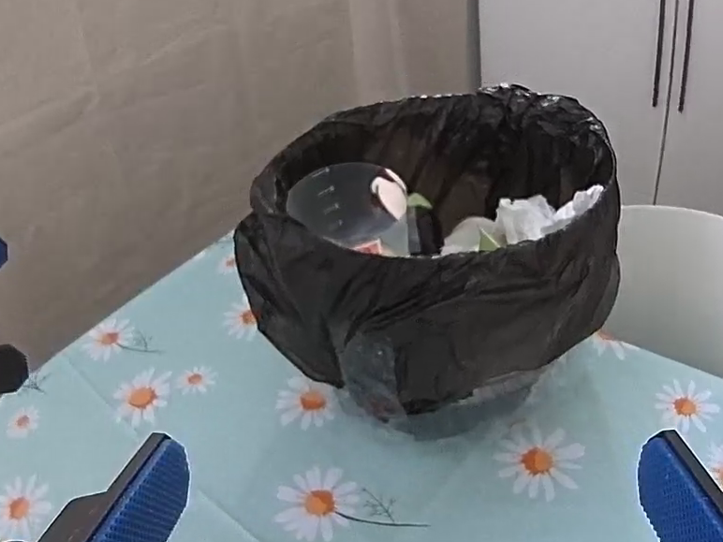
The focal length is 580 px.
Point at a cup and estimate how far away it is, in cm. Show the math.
Position in the image: (347, 203)
Edges: (288, 195), (405, 213)
Apparent span = √((405 - 288)² + (213 - 195)²) = 118 px
True span ≈ 7.4 cm
Distance from the camera = focal length × true span / apparent span = 580 × 7.4 / 118 = 36.4 cm
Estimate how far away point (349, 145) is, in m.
0.466
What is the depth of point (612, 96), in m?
1.266
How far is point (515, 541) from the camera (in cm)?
34.6
